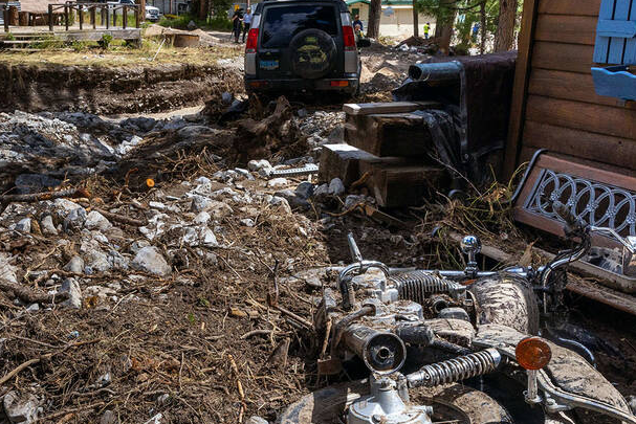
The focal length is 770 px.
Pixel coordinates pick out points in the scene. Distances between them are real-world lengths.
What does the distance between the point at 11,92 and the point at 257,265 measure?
790 centimetres

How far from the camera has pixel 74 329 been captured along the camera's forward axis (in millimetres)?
4413

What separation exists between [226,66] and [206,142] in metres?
6.06

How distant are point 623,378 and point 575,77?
2.58 m

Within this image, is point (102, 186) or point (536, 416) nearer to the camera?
point (536, 416)

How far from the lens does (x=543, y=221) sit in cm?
589

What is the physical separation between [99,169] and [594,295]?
5668 mm

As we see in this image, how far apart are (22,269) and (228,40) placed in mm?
18692

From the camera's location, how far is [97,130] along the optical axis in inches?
445

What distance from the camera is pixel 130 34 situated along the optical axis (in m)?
17.3

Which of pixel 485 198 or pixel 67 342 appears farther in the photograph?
pixel 485 198

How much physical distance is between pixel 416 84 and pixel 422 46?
2032 cm

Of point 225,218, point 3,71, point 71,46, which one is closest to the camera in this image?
point 225,218

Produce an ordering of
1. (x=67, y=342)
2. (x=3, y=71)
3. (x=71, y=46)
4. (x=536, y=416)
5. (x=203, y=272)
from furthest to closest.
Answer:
(x=71, y=46) > (x=3, y=71) > (x=203, y=272) > (x=67, y=342) > (x=536, y=416)

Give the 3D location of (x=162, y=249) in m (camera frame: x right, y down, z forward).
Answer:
(-1.16, 0.28, 5.66)

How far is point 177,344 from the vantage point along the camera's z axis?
4.38 m

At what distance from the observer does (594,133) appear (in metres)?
6.00

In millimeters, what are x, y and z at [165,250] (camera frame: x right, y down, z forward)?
(-1138, 288, 5640)

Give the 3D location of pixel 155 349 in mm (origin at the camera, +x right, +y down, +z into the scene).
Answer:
(-925, 781, 4305)

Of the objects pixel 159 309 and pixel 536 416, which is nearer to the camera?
pixel 536 416

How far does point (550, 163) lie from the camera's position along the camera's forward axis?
6.14 metres

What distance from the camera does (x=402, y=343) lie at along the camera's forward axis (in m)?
3.42

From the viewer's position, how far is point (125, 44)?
17.1m
